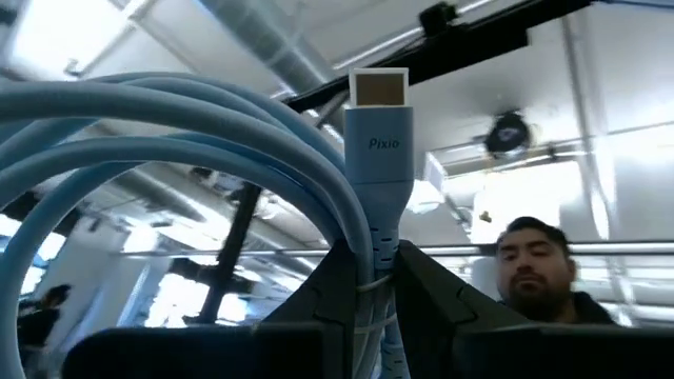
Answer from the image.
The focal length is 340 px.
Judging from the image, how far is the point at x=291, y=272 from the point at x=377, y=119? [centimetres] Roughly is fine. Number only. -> 527
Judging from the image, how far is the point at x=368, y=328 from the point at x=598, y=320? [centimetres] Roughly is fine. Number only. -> 74
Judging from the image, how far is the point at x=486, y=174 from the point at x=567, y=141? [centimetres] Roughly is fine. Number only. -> 63
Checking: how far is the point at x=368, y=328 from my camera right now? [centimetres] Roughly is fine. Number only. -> 10
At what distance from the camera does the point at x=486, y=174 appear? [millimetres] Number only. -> 2901
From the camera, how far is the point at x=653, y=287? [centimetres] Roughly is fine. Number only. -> 382
